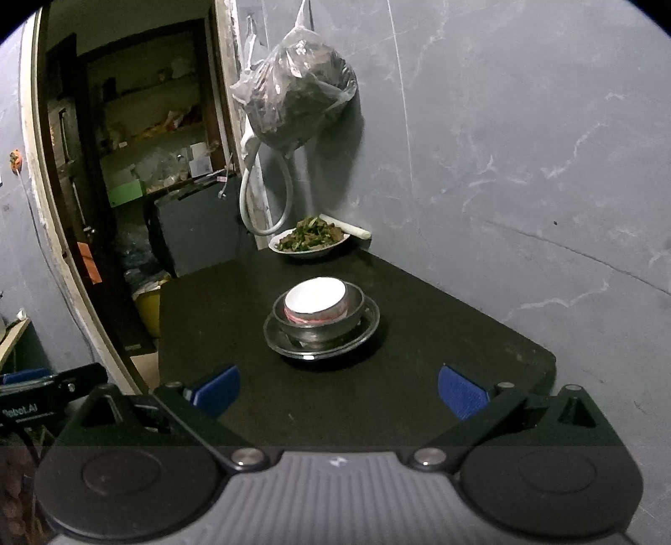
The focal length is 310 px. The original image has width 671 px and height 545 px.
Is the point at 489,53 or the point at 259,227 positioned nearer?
the point at 489,53

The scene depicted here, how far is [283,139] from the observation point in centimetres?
60.6

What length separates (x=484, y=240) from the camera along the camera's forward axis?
40.0cm

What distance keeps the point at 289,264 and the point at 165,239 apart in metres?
0.82

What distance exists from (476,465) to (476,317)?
0.42 meters

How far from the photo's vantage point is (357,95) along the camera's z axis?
1.695 feet

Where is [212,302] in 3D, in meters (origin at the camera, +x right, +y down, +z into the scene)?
(-0.252, 0.027, 0.575)

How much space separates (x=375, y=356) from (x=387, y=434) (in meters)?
0.12

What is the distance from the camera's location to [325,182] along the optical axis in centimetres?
76.9

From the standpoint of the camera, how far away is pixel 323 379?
0.37 meters

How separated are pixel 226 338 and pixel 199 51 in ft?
6.97

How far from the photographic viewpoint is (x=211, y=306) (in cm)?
56.3

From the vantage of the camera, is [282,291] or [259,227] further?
[259,227]

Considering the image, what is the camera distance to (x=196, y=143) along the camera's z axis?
1.82 metres

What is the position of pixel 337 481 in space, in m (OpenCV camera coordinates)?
(0.000, 0.034, 0.047)

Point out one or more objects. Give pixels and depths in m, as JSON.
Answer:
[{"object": "plastic bag", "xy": [296, 101], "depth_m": 0.501}, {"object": "steel plate", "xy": [369, 327], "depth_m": 0.397}, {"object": "black table", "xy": [440, 319], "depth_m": 0.441}, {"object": "white hose", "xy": [242, 201], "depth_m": 0.829}, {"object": "steel bowl", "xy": [319, 333], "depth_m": 0.376}]

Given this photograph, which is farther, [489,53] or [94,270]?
[94,270]

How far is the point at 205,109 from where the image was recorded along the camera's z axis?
1.71 meters
